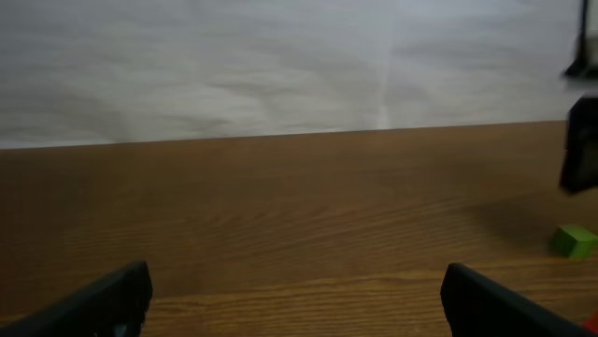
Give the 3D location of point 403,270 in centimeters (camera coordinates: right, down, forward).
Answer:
(11.9, 10.8, 32.4)

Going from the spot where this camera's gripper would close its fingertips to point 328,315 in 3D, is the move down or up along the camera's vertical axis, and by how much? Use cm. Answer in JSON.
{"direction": "down", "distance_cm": 9.9}

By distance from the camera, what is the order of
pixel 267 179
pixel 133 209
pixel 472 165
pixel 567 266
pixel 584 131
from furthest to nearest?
1. pixel 472 165
2. pixel 267 179
3. pixel 133 209
4. pixel 567 266
5. pixel 584 131

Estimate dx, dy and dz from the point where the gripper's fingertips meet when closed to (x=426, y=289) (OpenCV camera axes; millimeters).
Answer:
(134, 84, 204)

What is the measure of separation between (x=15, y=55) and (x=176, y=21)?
0.283m

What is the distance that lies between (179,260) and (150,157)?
0.291 meters

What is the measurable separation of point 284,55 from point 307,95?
0.092 metres

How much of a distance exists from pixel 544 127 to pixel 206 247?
75.7 cm

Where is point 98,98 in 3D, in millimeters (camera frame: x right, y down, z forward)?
(-369, -134, 572)

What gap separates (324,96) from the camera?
0.622 metres

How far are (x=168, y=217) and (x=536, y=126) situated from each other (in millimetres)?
778

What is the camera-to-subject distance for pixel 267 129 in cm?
64.4

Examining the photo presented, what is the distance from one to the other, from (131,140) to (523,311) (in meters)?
0.681

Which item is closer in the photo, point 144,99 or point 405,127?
point 144,99

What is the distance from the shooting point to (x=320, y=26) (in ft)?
1.816

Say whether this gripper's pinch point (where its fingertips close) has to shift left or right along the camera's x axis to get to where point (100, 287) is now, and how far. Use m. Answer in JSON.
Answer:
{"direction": "left", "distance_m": 0.050}

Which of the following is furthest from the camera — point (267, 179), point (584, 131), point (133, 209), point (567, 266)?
point (267, 179)

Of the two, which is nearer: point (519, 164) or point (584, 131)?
point (584, 131)

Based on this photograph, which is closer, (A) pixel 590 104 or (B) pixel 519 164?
(A) pixel 590 104

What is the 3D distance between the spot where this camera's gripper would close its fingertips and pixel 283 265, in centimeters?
24.6

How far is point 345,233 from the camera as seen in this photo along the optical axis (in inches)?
14.78

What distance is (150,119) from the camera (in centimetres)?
60.4

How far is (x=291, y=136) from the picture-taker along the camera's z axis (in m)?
0.641

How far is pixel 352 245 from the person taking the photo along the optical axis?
1.171 ft

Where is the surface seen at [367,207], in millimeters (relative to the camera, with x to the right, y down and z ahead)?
(105, 53, 422)

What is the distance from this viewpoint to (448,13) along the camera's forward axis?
566mm

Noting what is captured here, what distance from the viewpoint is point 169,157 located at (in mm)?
563
